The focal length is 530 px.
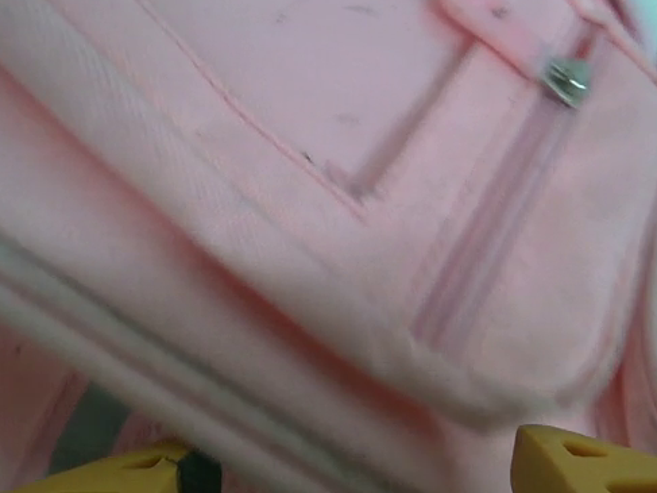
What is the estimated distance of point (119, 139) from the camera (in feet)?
0.277

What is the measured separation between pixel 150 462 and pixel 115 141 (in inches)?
1.96

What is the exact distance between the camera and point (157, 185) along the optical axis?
0.085 meters

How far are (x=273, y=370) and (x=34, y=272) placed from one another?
3.9cm

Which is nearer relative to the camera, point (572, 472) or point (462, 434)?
point (572, 472)

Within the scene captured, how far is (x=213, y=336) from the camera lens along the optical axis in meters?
0.085

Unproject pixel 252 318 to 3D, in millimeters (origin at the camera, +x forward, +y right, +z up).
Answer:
(88, -12, -12)

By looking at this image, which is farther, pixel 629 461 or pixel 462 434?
pixel 462 434

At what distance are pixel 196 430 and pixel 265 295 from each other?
2.4 centimetres

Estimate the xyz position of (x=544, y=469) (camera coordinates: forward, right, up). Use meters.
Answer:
(0.076, 0.032, -0.033)

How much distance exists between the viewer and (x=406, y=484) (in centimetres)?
9.3

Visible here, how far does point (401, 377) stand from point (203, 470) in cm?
3.7

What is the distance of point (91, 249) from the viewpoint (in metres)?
0.081

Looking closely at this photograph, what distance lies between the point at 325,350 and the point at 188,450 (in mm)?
27

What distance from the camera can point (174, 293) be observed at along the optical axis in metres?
0.084

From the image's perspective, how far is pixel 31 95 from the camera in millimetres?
85

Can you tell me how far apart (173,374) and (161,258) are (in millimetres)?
18

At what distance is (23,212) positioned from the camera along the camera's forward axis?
8.0 cm

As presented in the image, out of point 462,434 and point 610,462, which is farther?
point 462,434

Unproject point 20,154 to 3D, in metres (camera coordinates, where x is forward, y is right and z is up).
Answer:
(0.082, -0.047, 0.014)

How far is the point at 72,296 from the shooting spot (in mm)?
80
